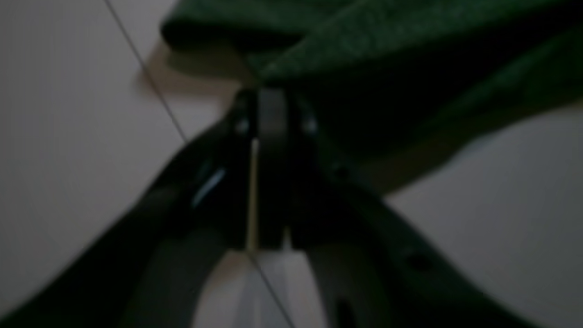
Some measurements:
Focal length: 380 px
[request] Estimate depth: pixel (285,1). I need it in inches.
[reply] 6.3
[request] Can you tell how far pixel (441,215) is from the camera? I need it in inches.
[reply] 6.6
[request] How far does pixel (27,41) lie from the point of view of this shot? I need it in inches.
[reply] 7.0
